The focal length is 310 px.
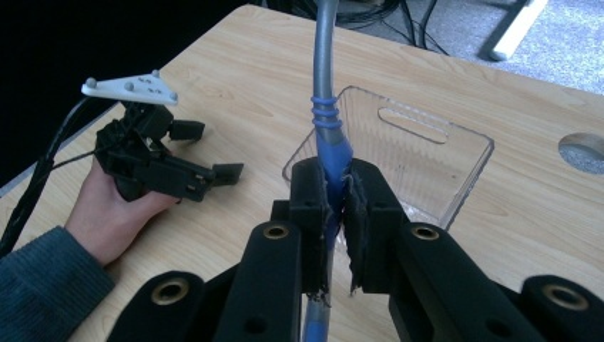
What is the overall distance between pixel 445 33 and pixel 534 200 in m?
1.336

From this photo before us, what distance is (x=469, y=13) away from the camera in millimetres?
1415

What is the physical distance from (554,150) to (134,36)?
1.260 meters

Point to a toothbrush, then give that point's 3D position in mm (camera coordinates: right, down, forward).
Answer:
(328,134), at (8, -11, 93)

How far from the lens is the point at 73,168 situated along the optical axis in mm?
402

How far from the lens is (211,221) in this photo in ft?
1.068

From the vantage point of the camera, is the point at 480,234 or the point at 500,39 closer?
the point at 480,234

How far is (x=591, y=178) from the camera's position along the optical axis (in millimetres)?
284

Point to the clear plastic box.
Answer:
(419, 153)

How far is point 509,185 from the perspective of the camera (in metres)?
0.293

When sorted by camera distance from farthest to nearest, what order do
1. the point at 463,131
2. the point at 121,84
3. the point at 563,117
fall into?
1. the point at 563,117
2. the point at 121,84
3. the point at 463,131

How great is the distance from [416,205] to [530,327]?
258 millimetres

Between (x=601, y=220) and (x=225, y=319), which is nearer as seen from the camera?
(x=225, y=319)

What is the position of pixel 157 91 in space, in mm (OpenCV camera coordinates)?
(-123, -68, 264)

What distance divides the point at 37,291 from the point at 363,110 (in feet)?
0.989

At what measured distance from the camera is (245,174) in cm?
35.4

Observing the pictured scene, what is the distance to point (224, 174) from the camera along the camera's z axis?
12.47 inches

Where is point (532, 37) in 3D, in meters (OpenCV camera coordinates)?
(0.949, -0.549, 1.258)

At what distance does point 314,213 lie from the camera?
0.254 ft
